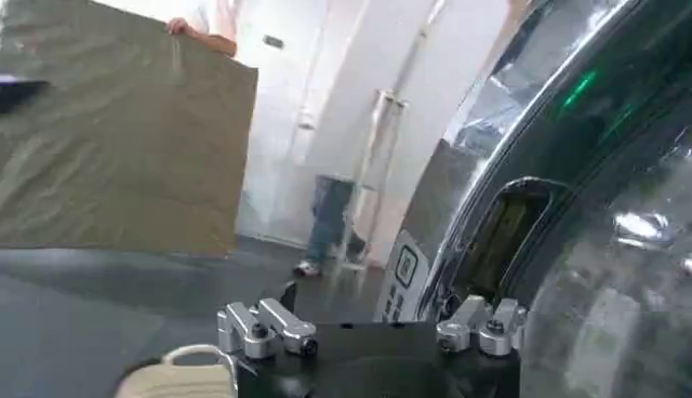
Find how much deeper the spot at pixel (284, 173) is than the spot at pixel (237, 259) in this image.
Approximately 0.69 meters.
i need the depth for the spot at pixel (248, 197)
The depth is 3.06 meters.
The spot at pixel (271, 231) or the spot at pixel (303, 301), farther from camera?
Looks like the spot at pixel (271, 231).
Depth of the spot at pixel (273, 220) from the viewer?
The depth is 3.15 meters.
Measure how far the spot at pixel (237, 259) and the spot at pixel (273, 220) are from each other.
It's about 0.79 meters.
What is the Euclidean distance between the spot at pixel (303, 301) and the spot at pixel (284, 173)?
They're about 1.45 meters apart.
